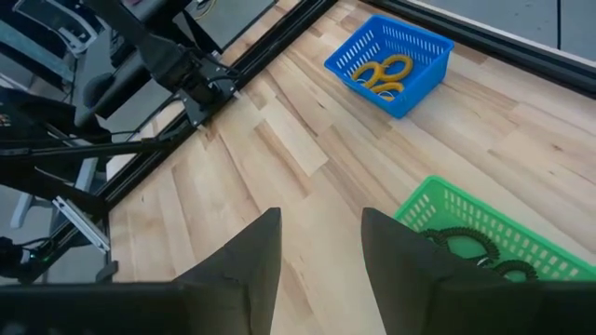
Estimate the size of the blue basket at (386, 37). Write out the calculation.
Physical span ≈ 12.3 cm
Edges: (366, 97), (413, 26)
Span in the image = √((413 − 366)² + (97 − 26)²) = 85 px
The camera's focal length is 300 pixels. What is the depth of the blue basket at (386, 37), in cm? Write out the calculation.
Distance = focal length × physical span ÷ span in the image = 300 × 12.3 ÷ 85 = 43.4 cm
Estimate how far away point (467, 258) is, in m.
0.305
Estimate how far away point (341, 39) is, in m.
0.572
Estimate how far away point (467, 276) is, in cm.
6.1
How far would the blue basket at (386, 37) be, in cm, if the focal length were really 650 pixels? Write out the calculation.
Distance = focal length × physical span ÷ span in the image = 650 × 12.3 ÷ 85 = 94.1 cm
